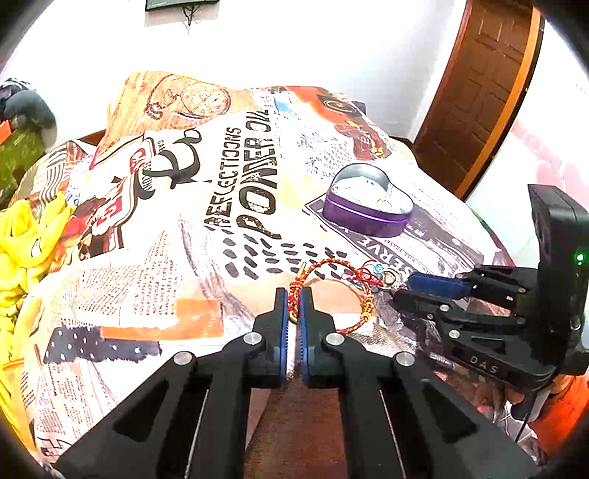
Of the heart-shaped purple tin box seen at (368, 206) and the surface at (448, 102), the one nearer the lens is the heart-shaped purple tin box seen at (368, 206).
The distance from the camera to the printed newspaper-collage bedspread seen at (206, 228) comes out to 0.157 meters.
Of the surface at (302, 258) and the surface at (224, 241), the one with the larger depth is the surface at (302, 258).
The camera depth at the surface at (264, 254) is 0.174 meters.
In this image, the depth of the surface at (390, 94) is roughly 1.495 meters.
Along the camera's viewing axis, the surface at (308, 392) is 0.099 meters out.
